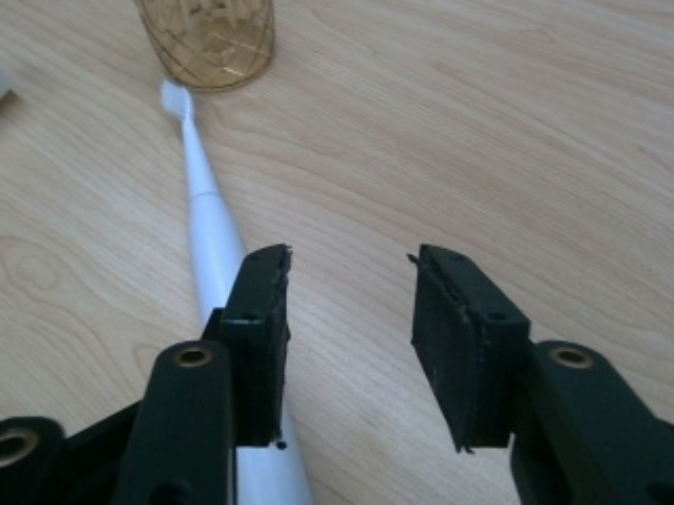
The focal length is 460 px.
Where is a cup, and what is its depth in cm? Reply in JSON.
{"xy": [209, 36], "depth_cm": 23.7}
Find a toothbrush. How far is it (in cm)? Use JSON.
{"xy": [272, 478], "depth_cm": 15.5}
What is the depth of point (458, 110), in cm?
24.9
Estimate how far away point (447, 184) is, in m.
0.226
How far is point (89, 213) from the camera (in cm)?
22.9
